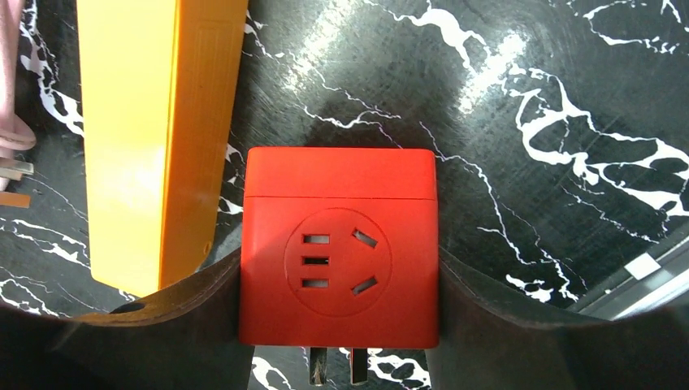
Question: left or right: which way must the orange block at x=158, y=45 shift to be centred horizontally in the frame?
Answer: right

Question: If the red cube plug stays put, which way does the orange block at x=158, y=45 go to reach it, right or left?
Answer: right

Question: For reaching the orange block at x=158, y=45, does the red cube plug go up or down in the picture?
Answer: up

